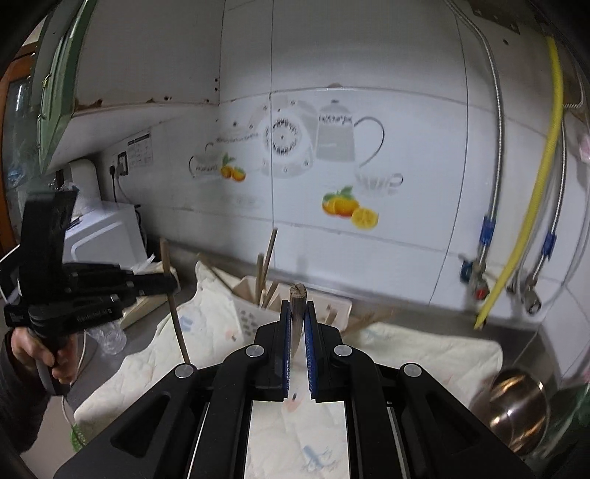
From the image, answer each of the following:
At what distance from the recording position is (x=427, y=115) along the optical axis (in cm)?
25.1

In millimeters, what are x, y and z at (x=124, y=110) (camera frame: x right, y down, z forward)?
(-265, -219, 229)

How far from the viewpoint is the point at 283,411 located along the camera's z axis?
1.007 feet

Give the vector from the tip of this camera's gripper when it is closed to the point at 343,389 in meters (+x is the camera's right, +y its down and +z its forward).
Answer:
(0.015, 0.008, -0.067)

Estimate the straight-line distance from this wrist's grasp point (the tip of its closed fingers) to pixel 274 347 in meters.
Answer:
0.048

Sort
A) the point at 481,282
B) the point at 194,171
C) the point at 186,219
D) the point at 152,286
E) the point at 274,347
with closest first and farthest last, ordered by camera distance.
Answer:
the point at 274,347
the point at 152,286
the point at 481,282
the point at 194,171
the point at 186,219

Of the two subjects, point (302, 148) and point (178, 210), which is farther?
point (178, 210)

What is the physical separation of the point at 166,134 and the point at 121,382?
1.971ft

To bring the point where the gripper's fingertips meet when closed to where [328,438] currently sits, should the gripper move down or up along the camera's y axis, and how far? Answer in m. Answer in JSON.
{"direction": "down", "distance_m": 0.254}

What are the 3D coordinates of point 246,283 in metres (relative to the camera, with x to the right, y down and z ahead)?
(-0.088, 0.061, 0.409)

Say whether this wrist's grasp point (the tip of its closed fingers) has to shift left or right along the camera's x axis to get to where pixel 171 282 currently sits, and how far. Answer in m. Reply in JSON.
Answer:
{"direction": "left", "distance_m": 0.119}

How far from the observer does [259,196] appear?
0.440 metres

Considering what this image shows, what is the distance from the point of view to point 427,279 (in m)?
0.360

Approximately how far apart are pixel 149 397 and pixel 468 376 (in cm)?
52.3

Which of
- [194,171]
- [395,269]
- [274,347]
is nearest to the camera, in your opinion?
[274,347]

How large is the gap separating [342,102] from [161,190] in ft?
1.770

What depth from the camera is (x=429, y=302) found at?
0.375 metres

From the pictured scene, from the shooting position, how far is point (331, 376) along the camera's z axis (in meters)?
0.067

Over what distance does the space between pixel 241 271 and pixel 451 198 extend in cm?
44.5

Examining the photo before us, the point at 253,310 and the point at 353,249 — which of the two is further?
the point at 353,249

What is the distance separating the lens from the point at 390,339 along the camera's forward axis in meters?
0.398

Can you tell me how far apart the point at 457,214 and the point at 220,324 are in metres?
0.522

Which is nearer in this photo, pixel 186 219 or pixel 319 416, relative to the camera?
pixel 319 416

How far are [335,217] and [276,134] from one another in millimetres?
183

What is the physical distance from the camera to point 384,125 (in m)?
0.289

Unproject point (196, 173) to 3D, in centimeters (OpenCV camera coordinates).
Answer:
(-23.2, -18.3, 48.3)

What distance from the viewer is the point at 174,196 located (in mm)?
551
